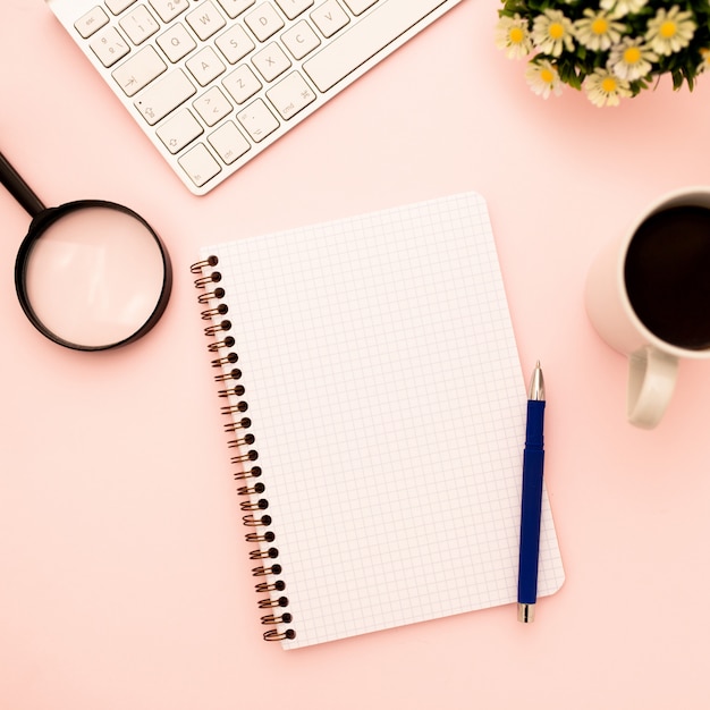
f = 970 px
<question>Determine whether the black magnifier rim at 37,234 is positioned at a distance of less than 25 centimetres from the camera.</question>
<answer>Nope</answer>
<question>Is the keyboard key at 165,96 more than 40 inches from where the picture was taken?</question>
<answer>Nope</answer>
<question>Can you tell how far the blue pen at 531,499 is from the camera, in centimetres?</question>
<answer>48.5 centimetres</answer>
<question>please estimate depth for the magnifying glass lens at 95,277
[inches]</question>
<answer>19.7 inches</answer>
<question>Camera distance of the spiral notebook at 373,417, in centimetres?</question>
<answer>49.7 centimetres</answer>
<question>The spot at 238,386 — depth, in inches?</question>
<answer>19.5 inches</answer>
